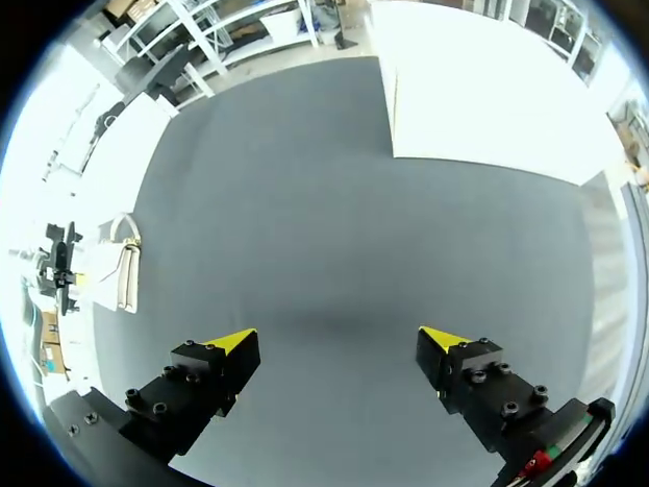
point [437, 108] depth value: 17.3 centimeters
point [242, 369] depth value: 8.9 centimeters
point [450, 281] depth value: 20.6 centimeters
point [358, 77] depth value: 32.0 centimeters
